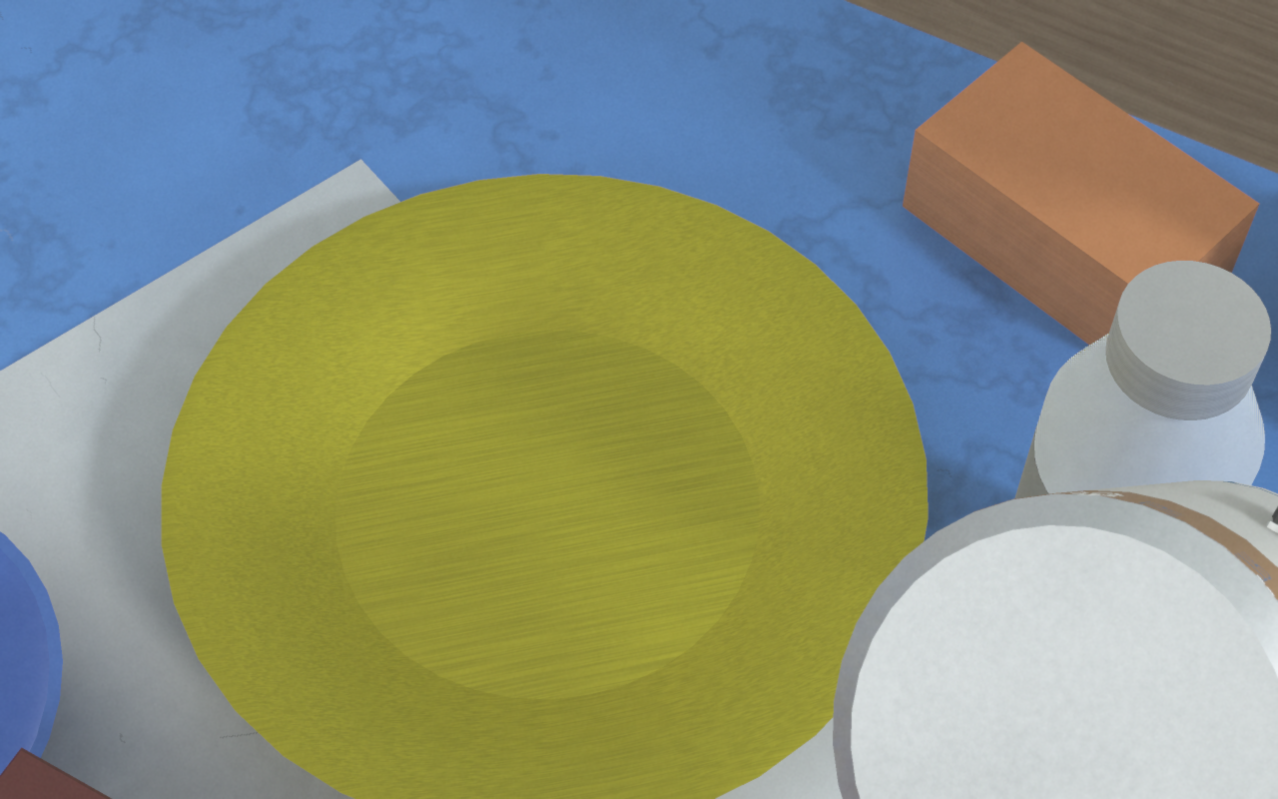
hey which is further back, the plate at (539,496) or the spot at pixel (1070,68)

The spot at pixel (1070,68).

For the log: distance between the spot at pixel (1160,770) and the block at (1065,192) in m? Roughly is fine.

0.30 m.

Is distance camera to the spot at pixel (768,625) smaller than 0.3 m?

No.

What's the camera depth reading for the spot at pixel (798,554) in m? Roughly is fine.

0.51 m.

From the spot at pixel (768,625), how far is the spot at pixel (1070,68) in m? Roughly is fine.

1.07 m.

